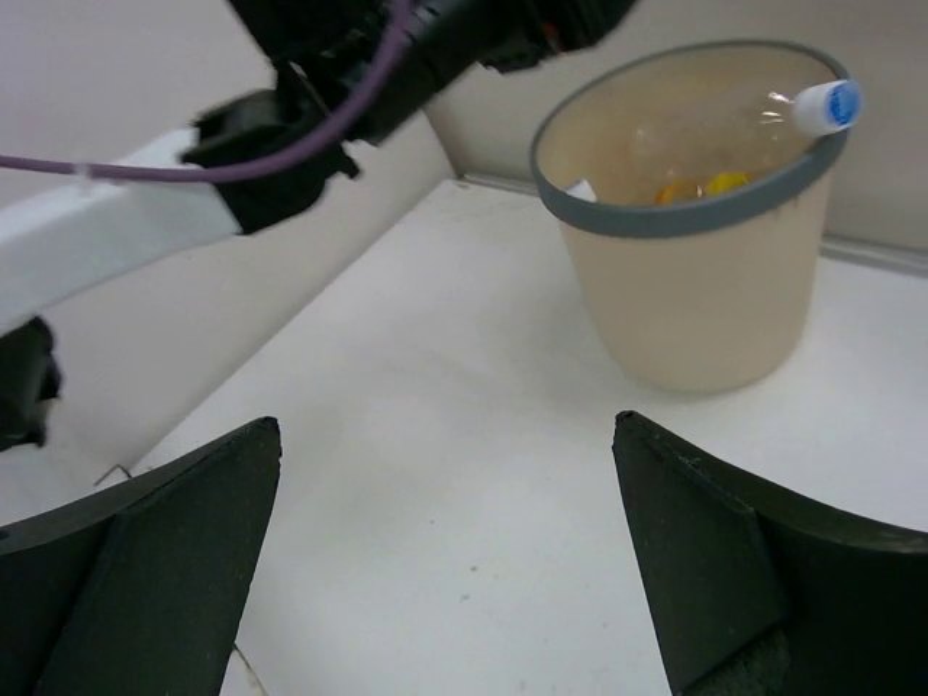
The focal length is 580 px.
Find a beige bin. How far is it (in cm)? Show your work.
Pixel: (698, 289)
Opposite edges: (556, 216), (824, 216)
Size in pixels = 824 − 556 = 268 px
Physical size ≈ 19.8 cm
Depth = focal length × physical size ÷ size in pixels = 580 × 19.8 ÷ 268 = 42.9 cm
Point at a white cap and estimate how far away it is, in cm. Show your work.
Pixel: (827, 109)
Opposite edges: (822, 85), (832, 132)
Size in pixels = √((832 − 822)² + (132 − 85)²) = 48 px
Physical size ≈ 3.2 cm
Depth = focal length × physical size ÷ size in pixels = 580 × 3.2 ÷ 48 = 38.7 cm
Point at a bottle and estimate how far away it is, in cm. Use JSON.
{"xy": [706, 151], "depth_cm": 57.3}
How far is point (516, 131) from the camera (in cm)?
89.7
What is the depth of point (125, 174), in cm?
31.4
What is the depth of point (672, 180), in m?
0.602
